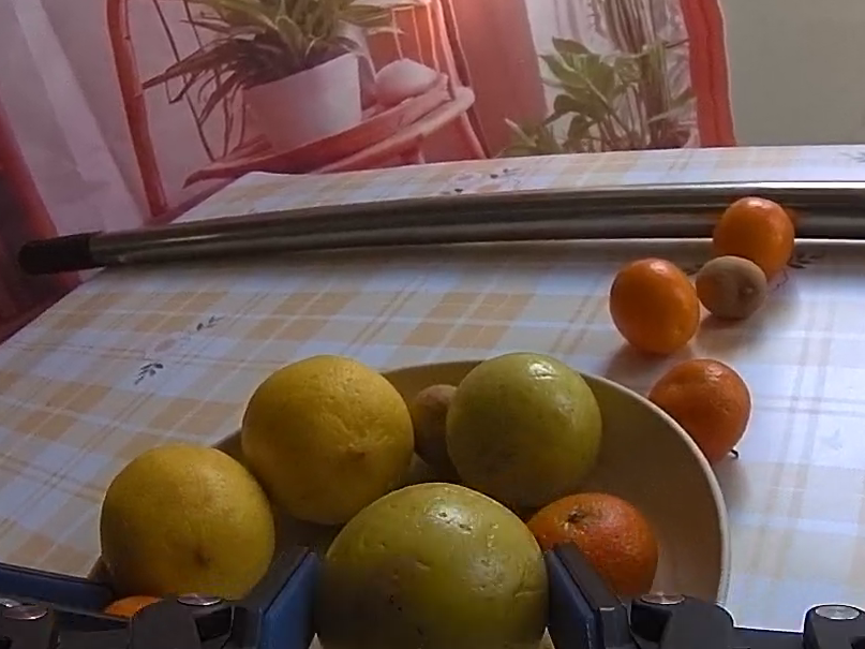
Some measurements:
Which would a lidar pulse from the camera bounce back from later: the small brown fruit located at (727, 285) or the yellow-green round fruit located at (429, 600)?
the small brown fruit
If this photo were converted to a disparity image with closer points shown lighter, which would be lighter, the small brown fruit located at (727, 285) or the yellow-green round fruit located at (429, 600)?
the yellow-green round fruit
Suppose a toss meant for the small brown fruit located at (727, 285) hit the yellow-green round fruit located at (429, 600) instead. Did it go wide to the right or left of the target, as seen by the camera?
left
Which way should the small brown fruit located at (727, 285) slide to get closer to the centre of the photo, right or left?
left
